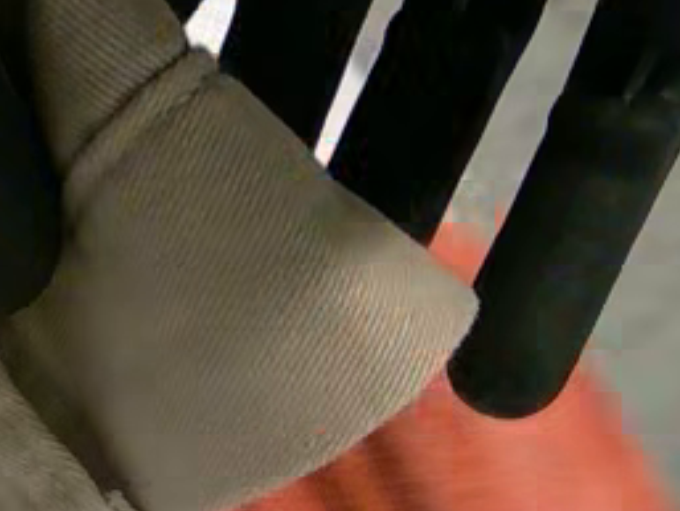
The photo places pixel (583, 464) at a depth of 31.8 cm.
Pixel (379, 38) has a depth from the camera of 62.6 cm.
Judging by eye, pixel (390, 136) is 14.1 cm from the camera.
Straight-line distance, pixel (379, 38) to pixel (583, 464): 36.3 cm.
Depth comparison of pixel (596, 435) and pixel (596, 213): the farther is pixel (596, 435).
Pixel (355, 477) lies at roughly 25.1 cm from the camera.
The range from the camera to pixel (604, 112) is 12.7 cm.
